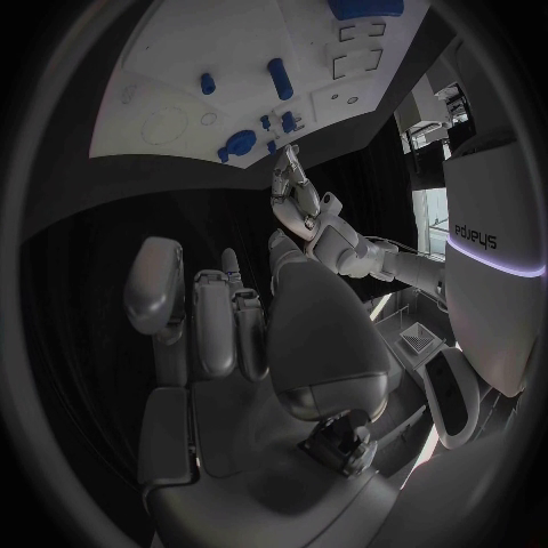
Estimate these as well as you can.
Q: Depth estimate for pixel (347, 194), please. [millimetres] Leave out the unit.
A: 1282
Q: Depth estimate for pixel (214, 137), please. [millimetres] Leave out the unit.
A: 213
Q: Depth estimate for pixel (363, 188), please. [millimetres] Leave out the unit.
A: 1226
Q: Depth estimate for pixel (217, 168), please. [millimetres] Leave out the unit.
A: 341
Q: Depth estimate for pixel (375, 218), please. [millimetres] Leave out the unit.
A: 1266
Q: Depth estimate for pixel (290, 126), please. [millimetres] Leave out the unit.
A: 210
